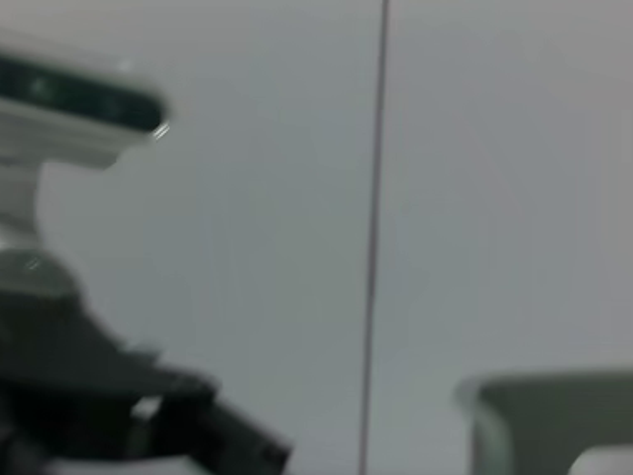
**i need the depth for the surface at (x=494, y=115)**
about 29.6in

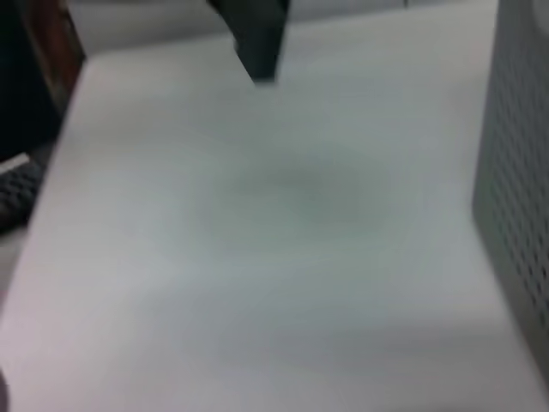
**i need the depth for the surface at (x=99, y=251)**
about 14.3in

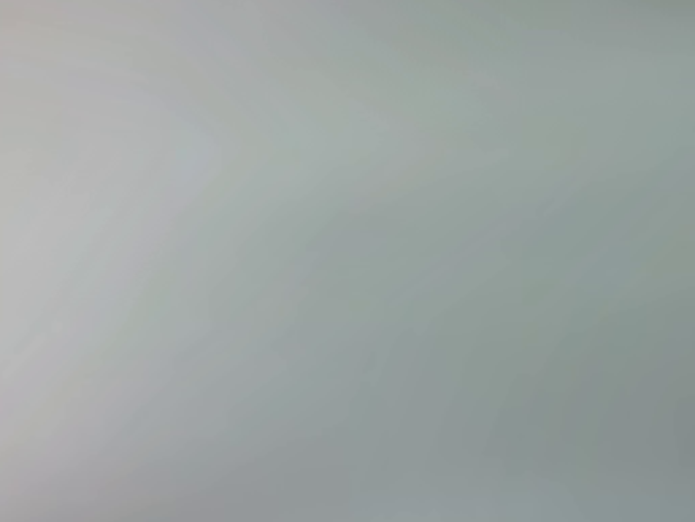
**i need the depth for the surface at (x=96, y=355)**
about 13.2in

